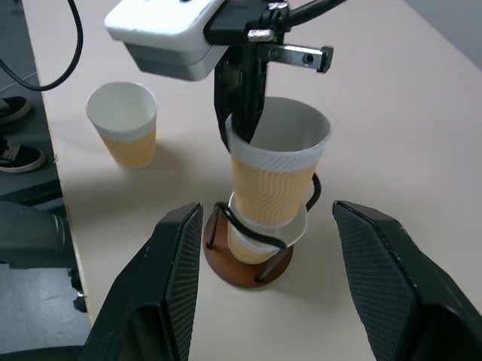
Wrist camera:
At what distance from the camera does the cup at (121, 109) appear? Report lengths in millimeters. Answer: 360 millimeters
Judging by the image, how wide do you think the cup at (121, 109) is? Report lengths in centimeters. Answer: 6.4 centimeters
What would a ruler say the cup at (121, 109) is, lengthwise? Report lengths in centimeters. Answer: 10.0 centimeters
